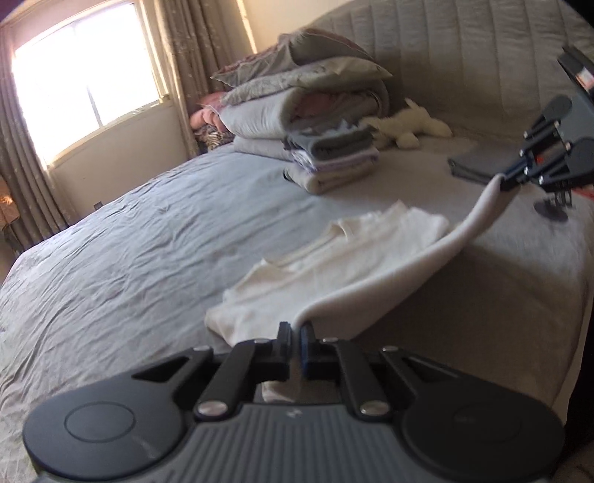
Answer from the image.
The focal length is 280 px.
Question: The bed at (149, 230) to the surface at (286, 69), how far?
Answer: About 0.737 m, straight-line.

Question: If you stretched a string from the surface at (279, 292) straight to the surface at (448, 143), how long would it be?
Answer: About 0.728 m apart.

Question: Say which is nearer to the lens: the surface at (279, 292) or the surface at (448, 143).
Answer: Pretty sure it's the surface at (279, 292).

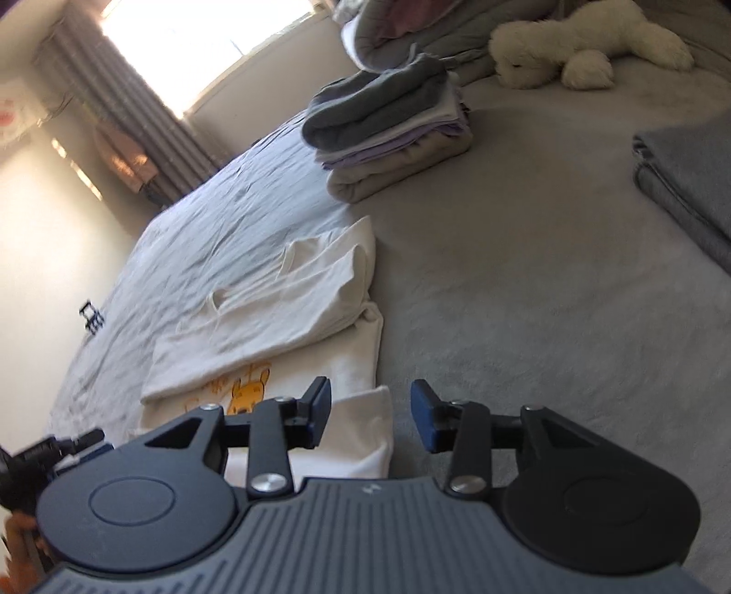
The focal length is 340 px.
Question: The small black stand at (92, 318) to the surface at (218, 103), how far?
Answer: About 1.849 m, straight-line.

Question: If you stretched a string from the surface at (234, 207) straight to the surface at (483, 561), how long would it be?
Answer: About 0.845 m apart.

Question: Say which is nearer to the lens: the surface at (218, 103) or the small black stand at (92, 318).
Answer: Pretty sure it's the small black stand at (92, 318).

